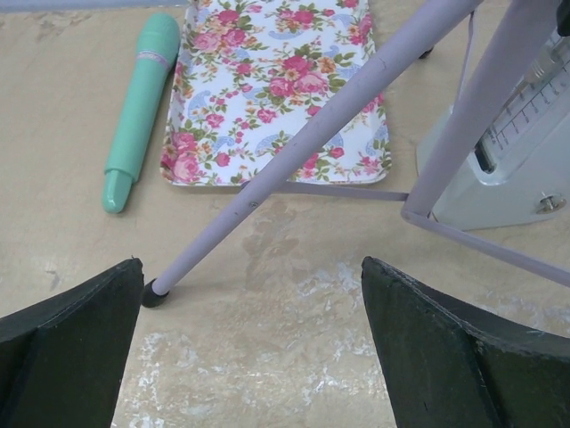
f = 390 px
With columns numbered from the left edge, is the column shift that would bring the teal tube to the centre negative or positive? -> Positive
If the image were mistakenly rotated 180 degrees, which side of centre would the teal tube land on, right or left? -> Right
